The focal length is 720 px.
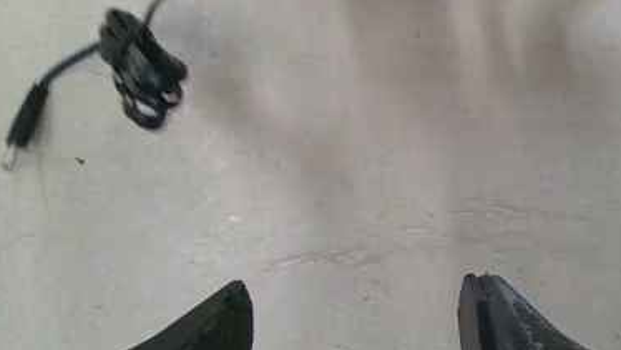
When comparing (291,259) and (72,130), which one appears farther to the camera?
(72,130)

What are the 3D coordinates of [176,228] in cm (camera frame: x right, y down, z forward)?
(-4.7, 1.9, 26.8)

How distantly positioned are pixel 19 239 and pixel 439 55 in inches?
6.76

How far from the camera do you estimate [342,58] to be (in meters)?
0.261

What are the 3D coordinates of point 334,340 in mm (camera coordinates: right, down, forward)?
(9, 57, 247)

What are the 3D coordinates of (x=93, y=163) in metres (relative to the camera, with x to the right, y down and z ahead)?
(-0.080, -0.004, 0.281)

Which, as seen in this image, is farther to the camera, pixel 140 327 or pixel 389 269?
pixel 140 327

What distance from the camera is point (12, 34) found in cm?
29.8

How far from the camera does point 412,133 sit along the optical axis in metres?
0.250

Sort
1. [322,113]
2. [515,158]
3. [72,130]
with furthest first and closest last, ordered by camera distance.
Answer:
[72,130]
[322,113]
[515,158]

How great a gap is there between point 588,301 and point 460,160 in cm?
6.4

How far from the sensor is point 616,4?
238 mm

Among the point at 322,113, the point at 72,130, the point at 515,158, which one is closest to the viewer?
the point at 515,158

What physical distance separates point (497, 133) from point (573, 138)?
26mm

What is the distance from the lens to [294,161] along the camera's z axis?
10.23 inches

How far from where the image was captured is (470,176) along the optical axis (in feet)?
0.796

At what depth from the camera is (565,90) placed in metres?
0.238

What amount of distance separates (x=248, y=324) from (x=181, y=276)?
12.7 cm

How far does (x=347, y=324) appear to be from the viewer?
246 mm

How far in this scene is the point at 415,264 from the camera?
243mm

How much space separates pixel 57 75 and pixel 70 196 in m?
0.048

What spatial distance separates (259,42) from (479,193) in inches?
3.89
